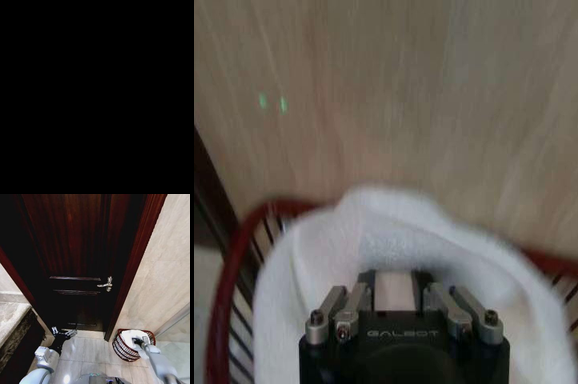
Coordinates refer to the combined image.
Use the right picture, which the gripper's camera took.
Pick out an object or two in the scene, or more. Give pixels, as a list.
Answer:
- towel (403, 240)

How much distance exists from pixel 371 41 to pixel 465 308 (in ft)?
0.48

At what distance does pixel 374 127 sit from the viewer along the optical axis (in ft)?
0.75

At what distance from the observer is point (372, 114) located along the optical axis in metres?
0.22

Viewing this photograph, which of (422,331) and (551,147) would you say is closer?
(422,331)

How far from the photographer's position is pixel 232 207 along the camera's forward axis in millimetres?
338

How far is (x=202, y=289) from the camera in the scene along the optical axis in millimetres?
643

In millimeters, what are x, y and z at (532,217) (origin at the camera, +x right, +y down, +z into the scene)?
(145, 19, 257)

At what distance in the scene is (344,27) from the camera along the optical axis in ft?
0.60

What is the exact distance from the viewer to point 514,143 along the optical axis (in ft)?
0.70

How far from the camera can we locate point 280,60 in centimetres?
20.7

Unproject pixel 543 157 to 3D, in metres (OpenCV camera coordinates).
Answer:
(0.131, -0.021, 0.217)

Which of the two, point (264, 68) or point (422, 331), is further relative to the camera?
point (264, 68)

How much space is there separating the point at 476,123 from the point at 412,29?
0.248 feet

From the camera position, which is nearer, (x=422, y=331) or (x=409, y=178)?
(x=422, y=331)

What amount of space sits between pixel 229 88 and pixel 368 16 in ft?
0.46

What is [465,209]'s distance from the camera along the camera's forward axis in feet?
0.87
